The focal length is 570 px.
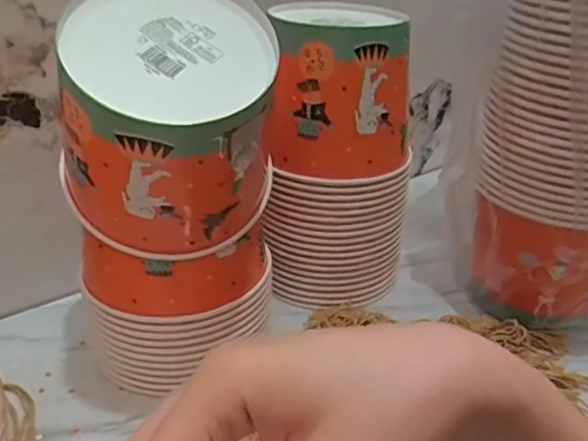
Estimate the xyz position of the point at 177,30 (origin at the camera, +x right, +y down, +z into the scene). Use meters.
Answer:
(-0.074, -0.121, 0.365)

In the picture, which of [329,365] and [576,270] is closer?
[329,365]

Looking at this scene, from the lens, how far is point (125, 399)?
1.541 ft

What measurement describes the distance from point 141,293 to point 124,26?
19.2cm

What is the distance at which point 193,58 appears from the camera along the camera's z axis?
35.6cm

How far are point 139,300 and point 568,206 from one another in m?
0.348

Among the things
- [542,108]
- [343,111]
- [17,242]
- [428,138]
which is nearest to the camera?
[542,108]

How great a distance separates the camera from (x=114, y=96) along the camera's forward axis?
1.048 ft

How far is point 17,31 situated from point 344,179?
29.8 cm

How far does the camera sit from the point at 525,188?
1.572ft

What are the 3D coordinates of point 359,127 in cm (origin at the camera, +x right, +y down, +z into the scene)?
(5.7, -8.2, 50.0)

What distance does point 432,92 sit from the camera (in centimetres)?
80.7

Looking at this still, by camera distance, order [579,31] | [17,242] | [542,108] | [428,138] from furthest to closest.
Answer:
1. [428,138]
2. [17,242]
3. [542,108]
4. [579,31]

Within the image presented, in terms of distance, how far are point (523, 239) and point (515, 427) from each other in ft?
1.013

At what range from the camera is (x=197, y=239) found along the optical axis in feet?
1.360

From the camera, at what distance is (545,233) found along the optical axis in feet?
1.584

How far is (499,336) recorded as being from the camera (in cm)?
52.5

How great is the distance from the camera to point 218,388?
186mm

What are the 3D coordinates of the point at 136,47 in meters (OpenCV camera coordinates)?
(-0.097, -0.106, 0.351)

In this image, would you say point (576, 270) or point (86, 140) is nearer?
point (86, 140)

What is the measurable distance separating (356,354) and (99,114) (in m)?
0.210

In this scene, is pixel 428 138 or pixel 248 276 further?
pixel 428 138

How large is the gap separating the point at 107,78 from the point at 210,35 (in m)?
0.077
